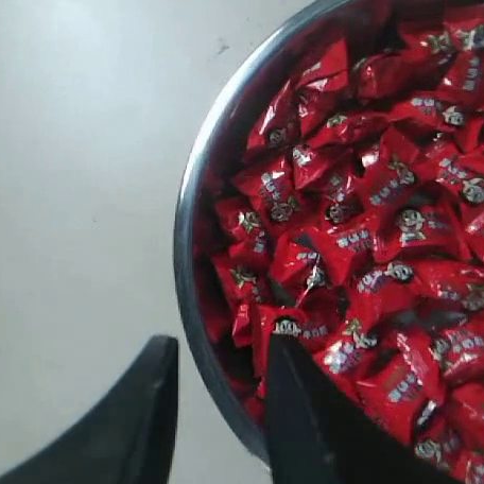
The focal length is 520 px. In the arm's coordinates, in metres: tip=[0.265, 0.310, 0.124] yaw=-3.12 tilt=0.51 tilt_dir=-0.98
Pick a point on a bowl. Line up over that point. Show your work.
Bowl: at (244, 98)
Spot straight below the gripper: (294, 323)
Gap right in the picture: about -0.022 m
Gap up in the picture: about 0.099 m
Picture right, in the arm's axes = (cos(yaw), sin(yaw)) = (cos(-3.12), sin(-3.12)) = (-1.000, -0.022)
Picture up, in the arm's axes = (-sin(yaw), cos(yaw)) = (0.022, -1.000)
Move = gap right * picture right + gap up * picture up = -0.022 * (-1.000, -0.022) + 0.099 * (0.022, -1.000) = (0.024, -0.099) m
Goal = tip + move = (0.265, 0.310) + (0.024, -0.099) = (0.289, 0.211) m
Length of the move = sqrt(0.024^2 + (-0.099)^2) = 0.102 m
Lined up already (within 0.02 m)? 0.102 >= 0.02, so no
